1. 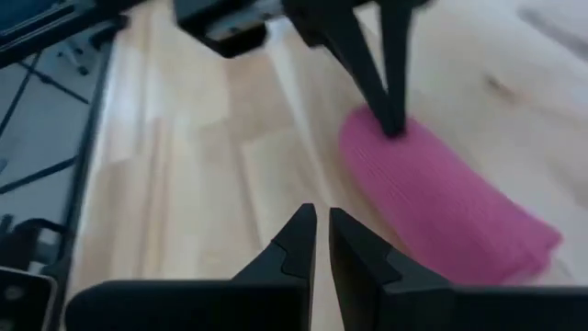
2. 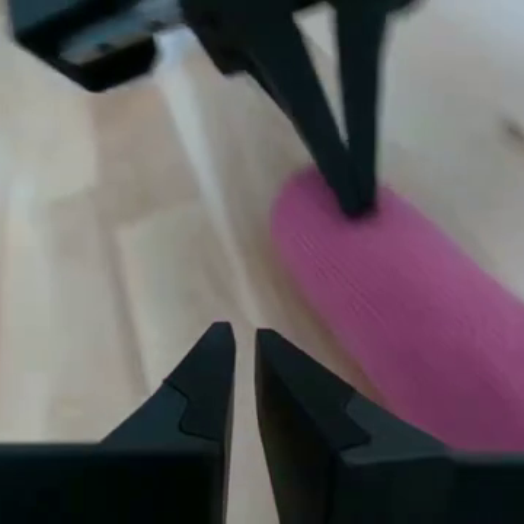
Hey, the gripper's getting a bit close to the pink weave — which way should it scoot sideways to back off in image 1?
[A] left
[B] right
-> A
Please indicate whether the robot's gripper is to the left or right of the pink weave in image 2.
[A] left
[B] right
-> A
